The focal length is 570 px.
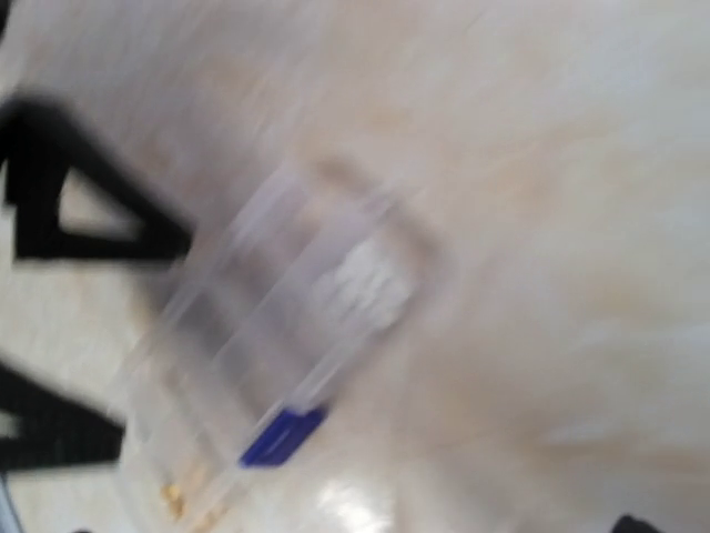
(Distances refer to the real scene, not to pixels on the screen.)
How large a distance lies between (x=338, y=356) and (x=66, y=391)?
0.511 ft

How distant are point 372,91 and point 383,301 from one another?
8.2cm

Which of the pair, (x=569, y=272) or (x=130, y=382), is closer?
(x=569, y=272)

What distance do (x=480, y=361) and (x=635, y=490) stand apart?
2.17 inches

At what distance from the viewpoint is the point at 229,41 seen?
0.268m

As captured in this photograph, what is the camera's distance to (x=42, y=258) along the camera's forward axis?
0.216m

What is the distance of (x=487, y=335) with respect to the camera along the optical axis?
161 mm

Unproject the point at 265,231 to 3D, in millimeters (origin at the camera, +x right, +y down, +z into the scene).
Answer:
(-32, -14, 217)

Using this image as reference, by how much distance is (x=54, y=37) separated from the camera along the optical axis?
39.8 cm

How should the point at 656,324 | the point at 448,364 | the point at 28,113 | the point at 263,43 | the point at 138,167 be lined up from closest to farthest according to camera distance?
the point at 656,324
the point at 448,364
the point at 28,113
the point at 263,43
the point at 138,167

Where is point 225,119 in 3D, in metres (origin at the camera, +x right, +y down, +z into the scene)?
(-0.056, -0.067, 0.250)

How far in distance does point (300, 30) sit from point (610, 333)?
183 mm

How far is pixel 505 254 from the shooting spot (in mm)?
165

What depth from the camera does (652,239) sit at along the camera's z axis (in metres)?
0.144

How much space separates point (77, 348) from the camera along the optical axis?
0.854 ft

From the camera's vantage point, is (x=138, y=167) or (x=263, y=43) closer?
(x=263, y=43)

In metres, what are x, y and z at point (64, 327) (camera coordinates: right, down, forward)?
(-0.146, 0.031, 0.271)

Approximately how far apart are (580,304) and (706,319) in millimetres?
34

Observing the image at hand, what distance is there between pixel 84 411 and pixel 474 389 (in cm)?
10.5

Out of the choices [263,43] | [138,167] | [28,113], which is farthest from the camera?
[138,167]

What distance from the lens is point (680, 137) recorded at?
14.7 cm

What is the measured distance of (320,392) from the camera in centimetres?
18.4

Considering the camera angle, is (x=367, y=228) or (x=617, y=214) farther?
(x=367, y=228)
